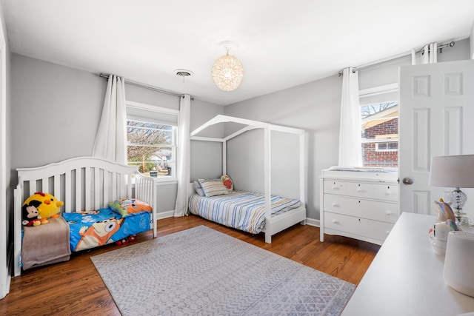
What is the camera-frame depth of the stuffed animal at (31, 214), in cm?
222.9
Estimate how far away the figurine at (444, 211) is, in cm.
100.8
